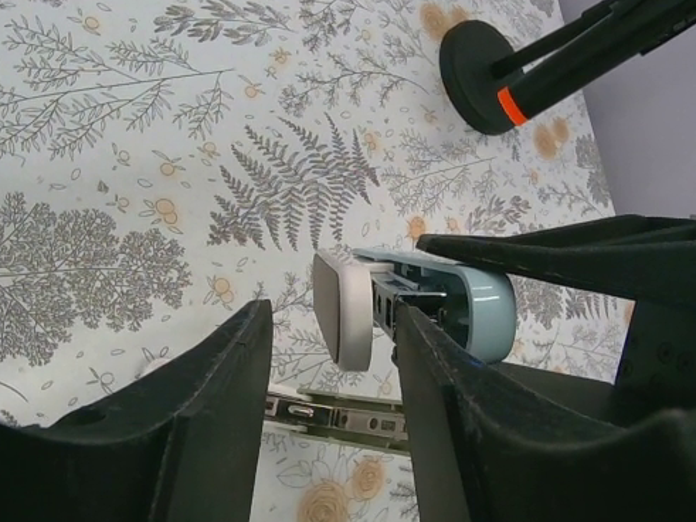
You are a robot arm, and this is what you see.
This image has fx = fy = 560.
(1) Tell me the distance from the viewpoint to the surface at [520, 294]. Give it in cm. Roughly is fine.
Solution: 53 cm
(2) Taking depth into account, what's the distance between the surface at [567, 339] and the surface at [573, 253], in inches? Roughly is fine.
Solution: 18 in
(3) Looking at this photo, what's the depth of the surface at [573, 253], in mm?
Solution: 140 mm
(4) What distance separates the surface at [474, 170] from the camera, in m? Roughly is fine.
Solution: 0.52 m
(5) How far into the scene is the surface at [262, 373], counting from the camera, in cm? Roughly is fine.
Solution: 13 cm
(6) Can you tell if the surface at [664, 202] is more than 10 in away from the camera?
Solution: yes
